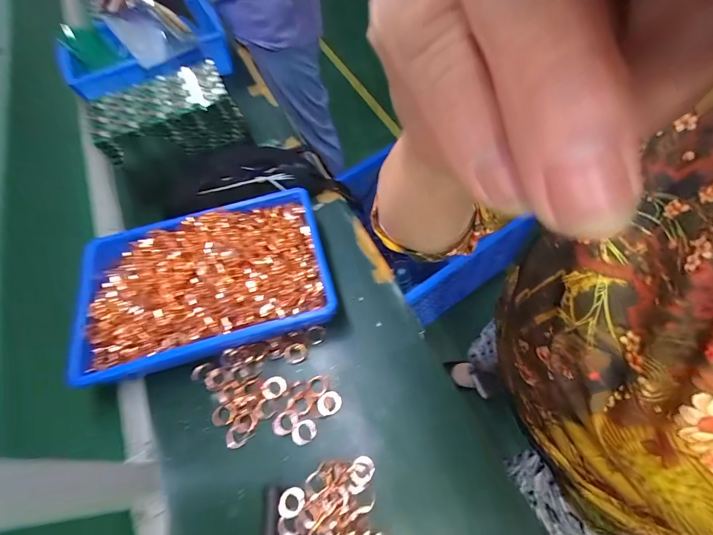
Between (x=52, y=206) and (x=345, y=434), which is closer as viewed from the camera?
(x=345, y=434)

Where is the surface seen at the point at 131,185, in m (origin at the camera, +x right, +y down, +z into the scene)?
(-0.389, -0.142, 0.611)

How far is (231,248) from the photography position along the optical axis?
53.7cm

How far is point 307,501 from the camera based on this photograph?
42.1 centimetres

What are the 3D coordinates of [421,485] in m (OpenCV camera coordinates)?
(0.080, 0.267, 0.426)

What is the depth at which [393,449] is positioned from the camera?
0.445m

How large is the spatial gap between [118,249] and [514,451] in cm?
100.9

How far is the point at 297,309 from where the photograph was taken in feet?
1.593

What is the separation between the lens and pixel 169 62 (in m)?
0.758

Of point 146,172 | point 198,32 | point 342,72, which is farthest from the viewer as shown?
point 342,72

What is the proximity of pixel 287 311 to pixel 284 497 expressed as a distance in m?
0.228

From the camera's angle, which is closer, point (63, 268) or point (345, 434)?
point (345, 434)

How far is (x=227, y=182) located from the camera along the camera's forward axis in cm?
61.3

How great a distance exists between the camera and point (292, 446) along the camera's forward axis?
1.483 feet

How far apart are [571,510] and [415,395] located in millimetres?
285

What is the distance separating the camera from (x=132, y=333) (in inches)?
19.23

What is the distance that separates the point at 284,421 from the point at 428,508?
0.678 ft

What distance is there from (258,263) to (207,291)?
81 mm

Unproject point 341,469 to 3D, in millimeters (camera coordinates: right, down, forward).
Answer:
(-19, 253, 437)

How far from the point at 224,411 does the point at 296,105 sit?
0.863 meters

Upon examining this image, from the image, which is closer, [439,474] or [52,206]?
[439,474]

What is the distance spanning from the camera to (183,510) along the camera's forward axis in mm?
425

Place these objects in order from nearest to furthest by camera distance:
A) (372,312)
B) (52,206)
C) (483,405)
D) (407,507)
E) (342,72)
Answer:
(407,507), (372,312), (52,206), (483,405), (342,72)
